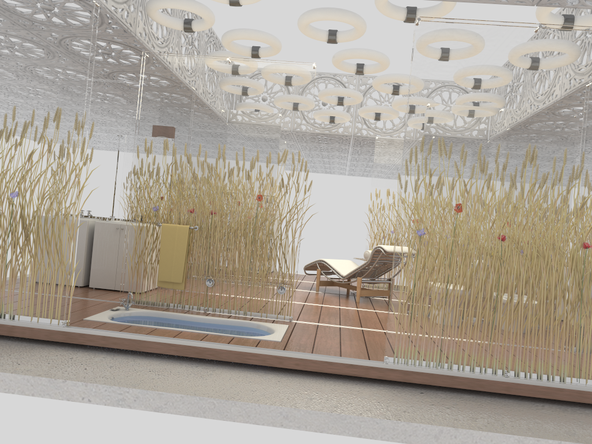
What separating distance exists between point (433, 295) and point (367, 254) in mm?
3102

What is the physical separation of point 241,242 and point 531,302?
2717 mm

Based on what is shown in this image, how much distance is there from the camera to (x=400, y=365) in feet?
12.6

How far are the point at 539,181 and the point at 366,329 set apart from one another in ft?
7.30

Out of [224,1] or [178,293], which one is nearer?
[224,1]

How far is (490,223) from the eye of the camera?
148 inches

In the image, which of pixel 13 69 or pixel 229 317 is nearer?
pixel 13 69

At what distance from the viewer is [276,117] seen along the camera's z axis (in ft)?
17.0

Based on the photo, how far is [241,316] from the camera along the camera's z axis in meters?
5.17

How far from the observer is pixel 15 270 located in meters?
4.06

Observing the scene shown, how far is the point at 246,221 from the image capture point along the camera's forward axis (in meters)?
5.18

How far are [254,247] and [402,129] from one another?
5890 mm

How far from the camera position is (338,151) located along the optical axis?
12227 millimetres

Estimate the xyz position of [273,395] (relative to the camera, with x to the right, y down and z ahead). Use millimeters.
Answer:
(-148, 1149, 3402)

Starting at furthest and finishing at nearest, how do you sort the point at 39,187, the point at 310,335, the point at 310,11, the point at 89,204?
the point at 89,204
the point at 310,11
the point at 310,335
the point at 39,187

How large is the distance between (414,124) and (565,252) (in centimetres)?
144

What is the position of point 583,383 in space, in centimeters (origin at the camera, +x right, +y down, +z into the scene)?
(208, 117, 370)

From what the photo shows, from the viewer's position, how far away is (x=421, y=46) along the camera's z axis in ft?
12.5

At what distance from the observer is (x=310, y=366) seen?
3882 mm

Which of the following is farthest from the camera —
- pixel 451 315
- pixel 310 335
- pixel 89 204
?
pixel 89 204

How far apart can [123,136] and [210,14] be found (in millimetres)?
2138

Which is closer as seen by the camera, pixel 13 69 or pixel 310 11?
pixel 13 69

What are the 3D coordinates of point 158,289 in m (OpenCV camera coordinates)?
(-1.41, 0.69, 5.25)
